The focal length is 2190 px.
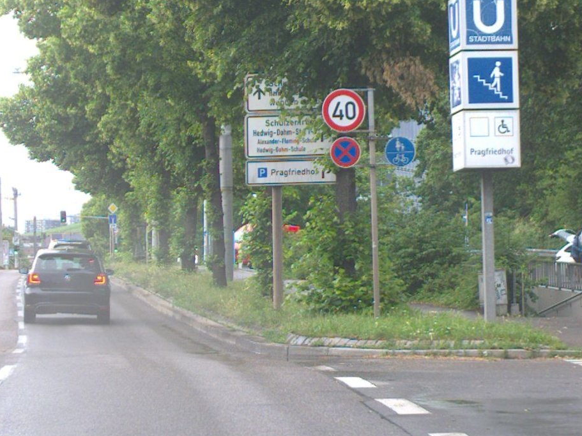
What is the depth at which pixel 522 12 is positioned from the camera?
2687cm

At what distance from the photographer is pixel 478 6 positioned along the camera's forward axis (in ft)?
88.2

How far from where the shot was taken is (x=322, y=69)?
3285cm

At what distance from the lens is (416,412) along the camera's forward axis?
16726 mm

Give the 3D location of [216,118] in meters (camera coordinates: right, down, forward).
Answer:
(-1.86, -2.47, 54.63)

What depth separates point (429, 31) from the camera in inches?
1282

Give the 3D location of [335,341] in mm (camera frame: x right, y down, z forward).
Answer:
(562, 1542, 27407)

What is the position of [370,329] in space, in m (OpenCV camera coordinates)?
(0.98, 1.38, 27.21)

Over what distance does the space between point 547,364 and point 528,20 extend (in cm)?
552

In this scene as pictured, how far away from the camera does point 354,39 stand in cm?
3259

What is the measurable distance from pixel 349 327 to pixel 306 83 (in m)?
7.23

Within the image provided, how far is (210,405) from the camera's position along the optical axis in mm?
17524

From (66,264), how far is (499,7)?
1591 cm

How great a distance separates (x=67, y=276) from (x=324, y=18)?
11.6m

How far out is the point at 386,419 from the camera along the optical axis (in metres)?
16.6

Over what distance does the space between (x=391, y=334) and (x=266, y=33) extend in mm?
7537

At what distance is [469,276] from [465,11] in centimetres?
1693

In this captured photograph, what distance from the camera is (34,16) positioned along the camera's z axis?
53588 mm
